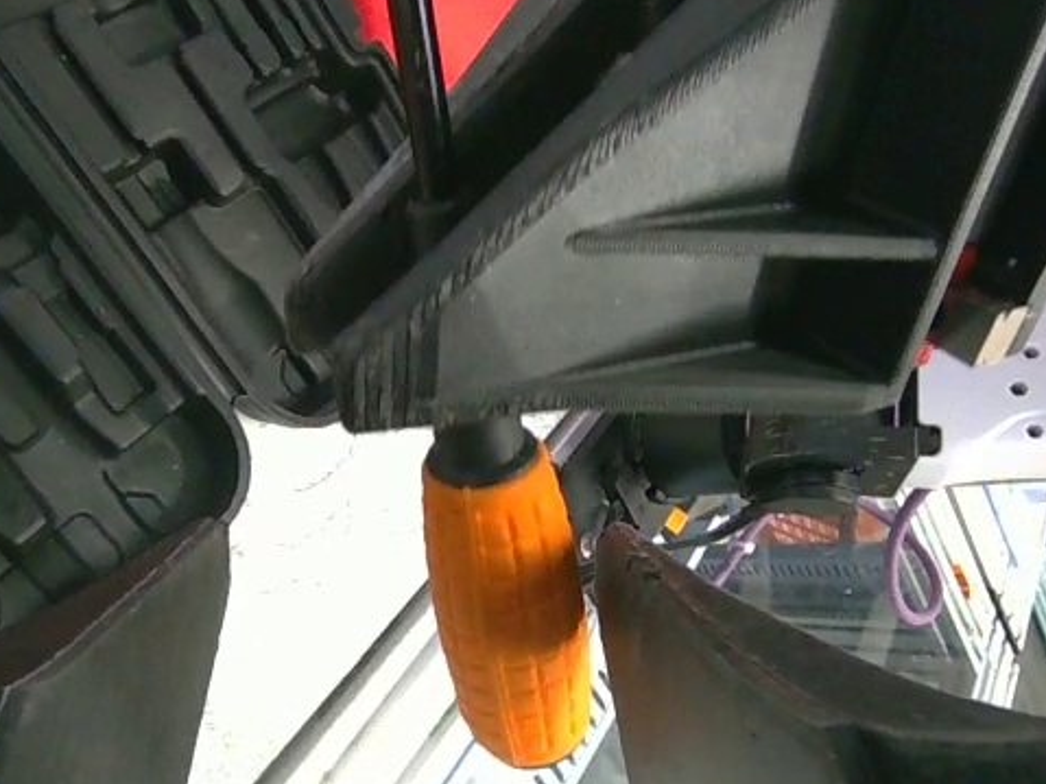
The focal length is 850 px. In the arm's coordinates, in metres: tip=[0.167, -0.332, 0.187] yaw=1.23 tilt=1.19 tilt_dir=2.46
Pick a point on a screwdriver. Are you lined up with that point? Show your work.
Screwdriver: at (498, 533)
Going straight down, the gripper lands at: (406, 536)
Offset right in the picture ~ -0.006 m (measured parallel to the ground, though from here the point appears right of the landing spot)
Offset up in the picture ~ -0.001 m
Picture right, in the arm's axes = (cos(yaw), sin(yaw)) = (cos(1.23), sin(1.23)) = (0.334, 0.942)
Picture up, in the arm's axes = (-sin(yaw), cos(yaw)) = (-0.942, 0.334)
Move = offset right * picture right + offset up * picture up = -0.006 * (0.334, 0.942) + (-0.001) * (-0.942, 0.334) = (-0.001, -0.006) m
Goal = tip + move = (0.167, -0.332) + (-0.001, -0.006) = (0.166, -0.338) m
Distance to move = sqrt((-0.001)**2 + (-0.006)**2) = 0.006 m
Lined up (within 0.02 m)? 0.006 < 0.02, so yes
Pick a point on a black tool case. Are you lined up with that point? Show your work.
Black tool case: at (46, 136)
Going straight down, the gripper lands at: (406, 536)
Offset right in the picture ~ -0.029 m
Offset up in the picture ~ 0.129 m
Picture right, in the arm's axes = (cos(yaw), sin(yaw)) = (cos(1.23), sin(1.23)) = (0.334, 0.942)
Picture up, in the arm's axes = (-sin(yaw), cos(yaw)) = (-0.942, 0.334)
Move = offset right * picture right + offset up * picture up = -0.029 * (0.334, 0.942) + 0.129 * (-0.942, 0.334) = (-0.131, 0.016) m
Goal = tip + move = (0.167, -0.332) + (-0.131, 0.016) = (0.036, -0.316) m
Distance to move = sqrt((-0.131)**2 + 0.016**2) = 0.132 m
Lined up (within 0.02 m)? 0.132 >= 0.02, so no
